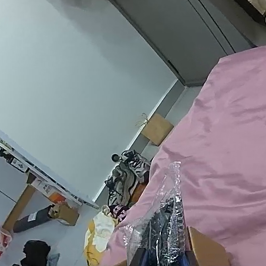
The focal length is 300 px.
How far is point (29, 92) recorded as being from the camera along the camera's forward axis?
133.6 cm

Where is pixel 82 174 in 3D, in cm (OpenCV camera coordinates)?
(-25.6, 20.4, 148.0)

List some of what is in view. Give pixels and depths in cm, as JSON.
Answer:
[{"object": "box", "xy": [207, 251], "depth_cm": 31.5}]

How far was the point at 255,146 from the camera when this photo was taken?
0.455 m

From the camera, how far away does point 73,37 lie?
1.446 meters

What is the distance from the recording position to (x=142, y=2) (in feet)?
4.715

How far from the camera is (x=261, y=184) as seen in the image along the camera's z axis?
0.396m

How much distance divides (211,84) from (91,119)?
918mm

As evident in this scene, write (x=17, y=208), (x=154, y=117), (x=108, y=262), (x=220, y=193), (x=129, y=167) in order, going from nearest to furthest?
(x=220, y=193), (x=108, y=262), (x=129, y=167), (x=154, y=117), (x=17, y=208)

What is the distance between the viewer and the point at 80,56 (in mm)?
1468

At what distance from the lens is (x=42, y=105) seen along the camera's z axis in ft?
4.493

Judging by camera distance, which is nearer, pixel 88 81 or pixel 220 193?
pixel 220 193

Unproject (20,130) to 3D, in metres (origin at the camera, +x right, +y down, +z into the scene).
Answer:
(-0.524, -0.025, 1.316)

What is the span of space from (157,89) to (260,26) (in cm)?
100.8

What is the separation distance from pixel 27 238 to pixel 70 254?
0.686 m

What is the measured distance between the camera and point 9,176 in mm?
2367

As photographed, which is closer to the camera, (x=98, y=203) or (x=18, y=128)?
(x=18, y=128)

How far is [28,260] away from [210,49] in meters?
1.542
